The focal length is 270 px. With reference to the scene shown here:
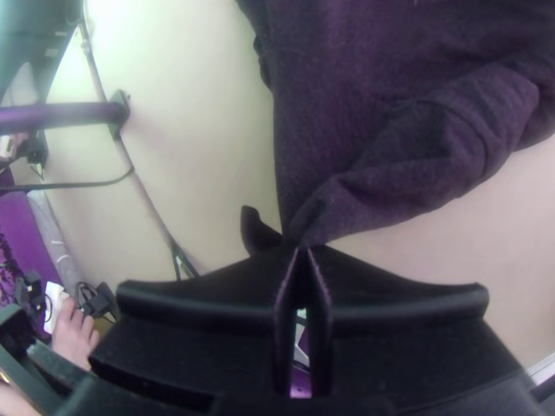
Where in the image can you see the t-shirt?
[426, 146]

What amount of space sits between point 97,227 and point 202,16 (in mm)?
365

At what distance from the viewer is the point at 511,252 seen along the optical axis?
0.17 metres

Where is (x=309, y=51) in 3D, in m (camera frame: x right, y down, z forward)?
(0.021, -0.114, 0.168)

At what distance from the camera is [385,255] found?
216mm

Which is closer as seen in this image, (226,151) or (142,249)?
(226,151)

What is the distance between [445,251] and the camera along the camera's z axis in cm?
19.5

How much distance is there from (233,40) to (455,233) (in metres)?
0.26

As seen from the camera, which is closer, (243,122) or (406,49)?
(406,49)

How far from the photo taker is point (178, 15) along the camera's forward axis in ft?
0.71

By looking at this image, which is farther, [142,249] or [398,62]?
[142,249]

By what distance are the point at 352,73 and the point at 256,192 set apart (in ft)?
0.43

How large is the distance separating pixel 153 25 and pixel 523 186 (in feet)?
1.37

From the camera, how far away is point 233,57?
210 mm

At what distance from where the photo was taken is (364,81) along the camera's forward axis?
6.69 inches

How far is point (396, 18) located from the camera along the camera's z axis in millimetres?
150

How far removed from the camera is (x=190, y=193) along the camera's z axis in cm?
27.1

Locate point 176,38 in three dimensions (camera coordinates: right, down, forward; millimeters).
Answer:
(-114, -175, 226)
